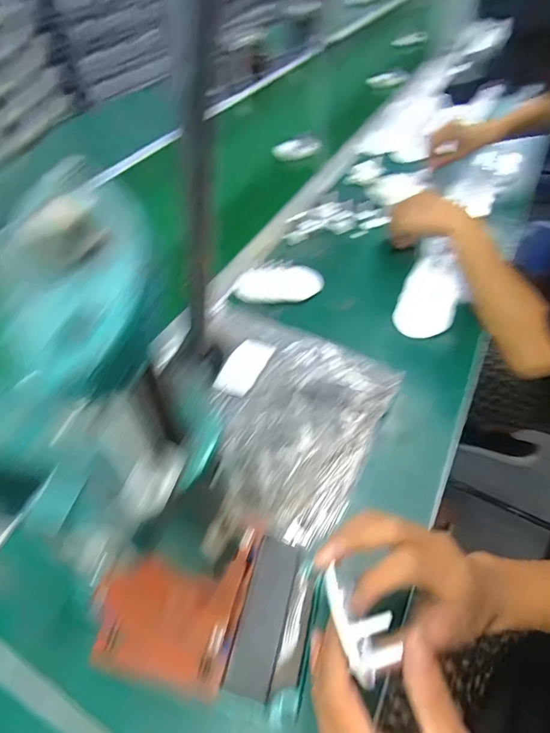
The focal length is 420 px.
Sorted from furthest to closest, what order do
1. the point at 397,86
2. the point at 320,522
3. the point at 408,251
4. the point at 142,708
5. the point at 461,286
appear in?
the point at 397,86, the point at 408,251, the point at 461,286, the point at 320,522, the point at 142,708

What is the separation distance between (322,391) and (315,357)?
1.66 inches

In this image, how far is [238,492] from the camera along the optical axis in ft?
1.294

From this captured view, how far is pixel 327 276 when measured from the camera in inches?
26.56

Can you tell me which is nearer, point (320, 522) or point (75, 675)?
point (75, 675)

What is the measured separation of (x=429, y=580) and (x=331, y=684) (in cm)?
8.1

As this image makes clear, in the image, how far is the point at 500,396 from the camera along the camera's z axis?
742 mm

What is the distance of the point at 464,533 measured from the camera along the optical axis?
41.31 inches

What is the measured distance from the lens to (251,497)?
15.57 inches

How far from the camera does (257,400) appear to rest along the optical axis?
42.6 centimetres

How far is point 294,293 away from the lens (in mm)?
599

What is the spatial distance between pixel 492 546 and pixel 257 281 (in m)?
0.893

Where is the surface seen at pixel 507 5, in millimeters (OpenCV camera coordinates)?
(937, -1461, 1715)

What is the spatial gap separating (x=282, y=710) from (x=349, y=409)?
25.7cm

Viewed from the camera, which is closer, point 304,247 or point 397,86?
point 304,247

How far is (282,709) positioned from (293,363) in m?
0.289

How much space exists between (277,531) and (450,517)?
81.6cm

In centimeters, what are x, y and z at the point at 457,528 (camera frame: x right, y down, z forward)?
(45.5, 40.4, 105.6)

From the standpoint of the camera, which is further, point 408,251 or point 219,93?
point 219,93

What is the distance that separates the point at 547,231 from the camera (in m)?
1.475

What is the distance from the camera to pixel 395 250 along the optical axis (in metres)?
0.668

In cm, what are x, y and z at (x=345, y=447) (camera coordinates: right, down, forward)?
(7.1, 8.2, 43.0)

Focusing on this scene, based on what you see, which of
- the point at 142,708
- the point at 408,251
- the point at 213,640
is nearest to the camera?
the point at 213,640
